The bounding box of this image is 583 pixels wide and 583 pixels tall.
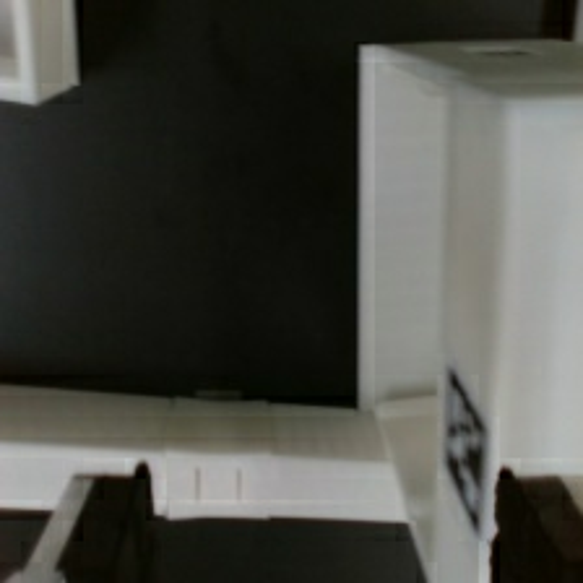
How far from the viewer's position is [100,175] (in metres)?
0.199

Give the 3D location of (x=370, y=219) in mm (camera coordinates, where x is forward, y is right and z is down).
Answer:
(219, 40, -20)

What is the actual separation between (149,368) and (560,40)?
0.235 meters

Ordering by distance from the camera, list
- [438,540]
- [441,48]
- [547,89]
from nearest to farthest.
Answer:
[547,89] < [438,540] < [441,48]

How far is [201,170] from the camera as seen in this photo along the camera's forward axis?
0.670 ft

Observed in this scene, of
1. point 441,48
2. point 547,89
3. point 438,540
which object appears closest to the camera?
point 547,89

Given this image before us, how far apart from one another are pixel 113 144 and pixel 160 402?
0.258 feet

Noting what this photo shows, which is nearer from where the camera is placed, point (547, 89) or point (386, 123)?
point (547, 89)

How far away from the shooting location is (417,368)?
0.240 metres

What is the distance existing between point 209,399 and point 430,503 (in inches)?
4.66

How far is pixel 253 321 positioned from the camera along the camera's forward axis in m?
0.223

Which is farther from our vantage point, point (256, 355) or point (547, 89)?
point (256, 355)

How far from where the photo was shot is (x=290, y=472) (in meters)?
0.210

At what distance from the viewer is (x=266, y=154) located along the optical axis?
20.6cm

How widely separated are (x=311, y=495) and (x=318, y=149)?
0.330ft

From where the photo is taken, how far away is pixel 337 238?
21.9cm

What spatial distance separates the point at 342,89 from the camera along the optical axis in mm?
204

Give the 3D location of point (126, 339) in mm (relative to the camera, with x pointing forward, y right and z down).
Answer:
(217, -89, 16)

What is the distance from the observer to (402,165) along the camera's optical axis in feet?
0.706

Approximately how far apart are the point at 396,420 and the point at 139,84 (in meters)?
0.168

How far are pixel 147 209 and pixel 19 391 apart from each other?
3.42 inches

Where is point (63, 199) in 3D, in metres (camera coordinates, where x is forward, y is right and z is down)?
(0.200, -0.112, -0.024)
